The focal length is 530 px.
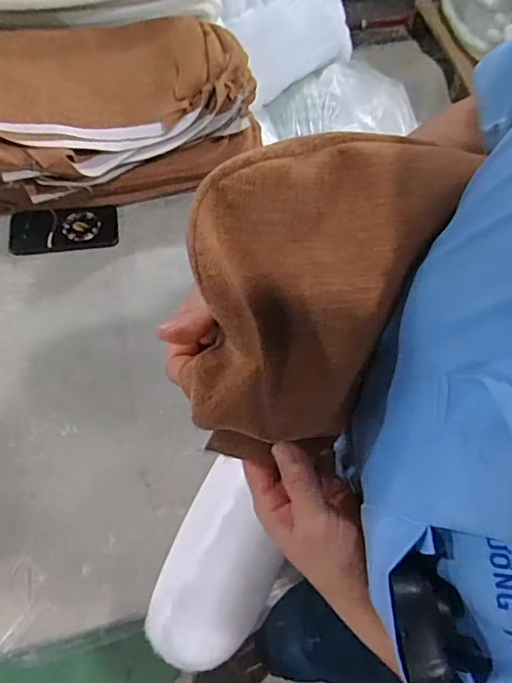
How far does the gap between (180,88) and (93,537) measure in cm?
65.4

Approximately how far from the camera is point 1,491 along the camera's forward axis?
0.655 metres

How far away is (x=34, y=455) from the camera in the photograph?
67.8 centimetres

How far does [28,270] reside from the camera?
2.660 feet

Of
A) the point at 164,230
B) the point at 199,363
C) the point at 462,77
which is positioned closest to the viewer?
the point at 199,363

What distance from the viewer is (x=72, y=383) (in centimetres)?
73.5

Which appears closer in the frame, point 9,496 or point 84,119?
point 9,496

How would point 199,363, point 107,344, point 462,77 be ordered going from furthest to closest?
point 462,77 > point 107,344 > point 199,363

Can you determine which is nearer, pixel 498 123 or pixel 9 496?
pixel 498 123

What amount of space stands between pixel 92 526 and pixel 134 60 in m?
0.733

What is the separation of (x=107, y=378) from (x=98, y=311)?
0.361 feet

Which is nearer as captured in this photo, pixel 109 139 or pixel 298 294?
pixel 298 294

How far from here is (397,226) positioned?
33.5 centimetres

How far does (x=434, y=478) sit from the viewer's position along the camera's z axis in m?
0.277

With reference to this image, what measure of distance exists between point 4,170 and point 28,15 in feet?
1.218

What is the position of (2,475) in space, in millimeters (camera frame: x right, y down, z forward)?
(-320, 169, 665)

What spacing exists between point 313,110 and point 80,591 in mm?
1235

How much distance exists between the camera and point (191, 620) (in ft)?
1.411

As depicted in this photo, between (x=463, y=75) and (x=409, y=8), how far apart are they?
0.560m

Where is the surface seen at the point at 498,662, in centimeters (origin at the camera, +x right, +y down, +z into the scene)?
(11.7, 15.5, 25.4)

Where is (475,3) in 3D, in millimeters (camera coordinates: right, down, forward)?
(811, -1250, 1947)

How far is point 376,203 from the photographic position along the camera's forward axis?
0.336m

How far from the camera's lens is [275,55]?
1.337m
